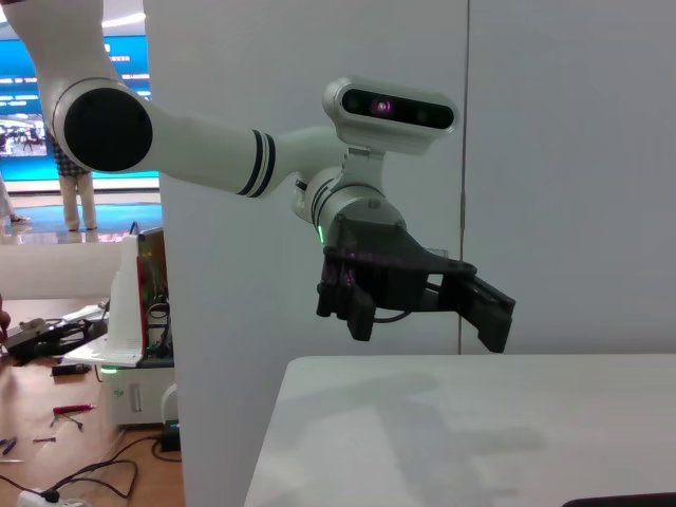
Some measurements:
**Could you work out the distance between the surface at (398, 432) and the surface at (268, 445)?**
122 millimeters

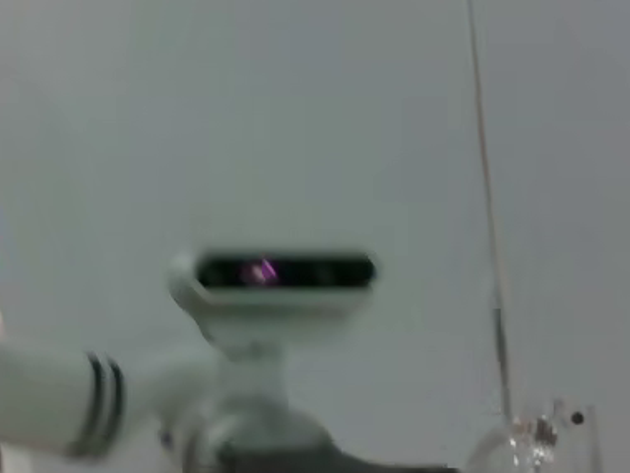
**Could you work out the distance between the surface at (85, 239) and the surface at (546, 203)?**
334 millimeters

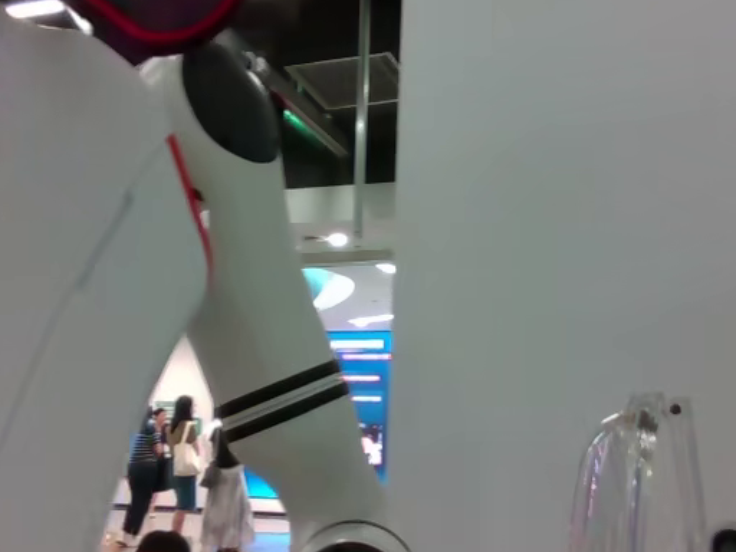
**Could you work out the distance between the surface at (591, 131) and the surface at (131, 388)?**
542 millimeters

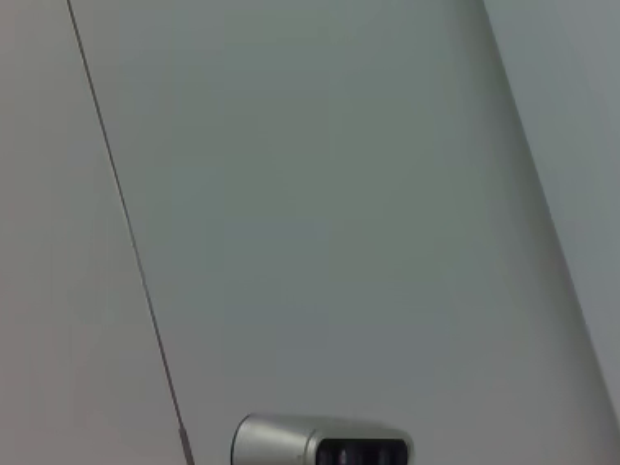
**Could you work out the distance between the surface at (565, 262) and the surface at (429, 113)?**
184 millimeters

